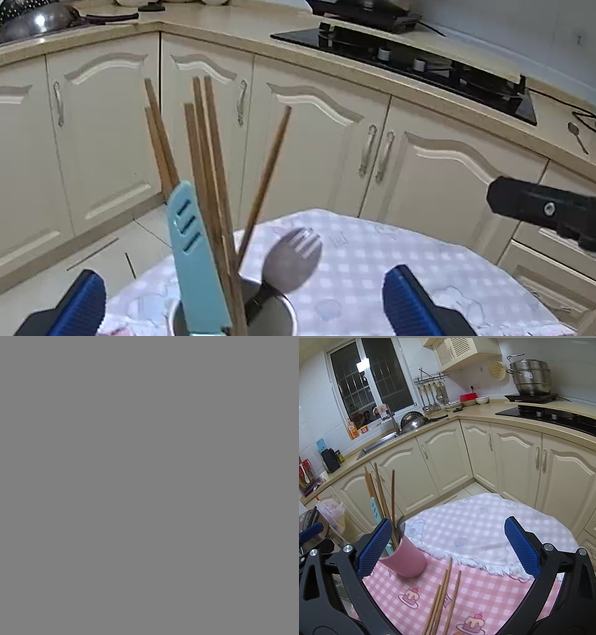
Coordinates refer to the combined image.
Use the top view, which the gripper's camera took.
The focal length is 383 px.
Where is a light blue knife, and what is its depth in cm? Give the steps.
Pixel: (199, 269)
Opposite edges: (178, 281), (218, 273)
Span in pixels = √((218 - 178)² + (281 - 273)²) = 41 px
Actual span ≈ 2.6 cm
Depth = focal length · actual span / span in pixels = 383 · 2.6 / 41 = 24.3 cm
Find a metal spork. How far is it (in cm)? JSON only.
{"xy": [289, 257], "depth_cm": 23.9}
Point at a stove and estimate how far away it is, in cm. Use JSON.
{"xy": [401, 52], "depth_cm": 89.1}
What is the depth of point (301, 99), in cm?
99.8
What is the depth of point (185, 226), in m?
0.231
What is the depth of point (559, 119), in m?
0.775
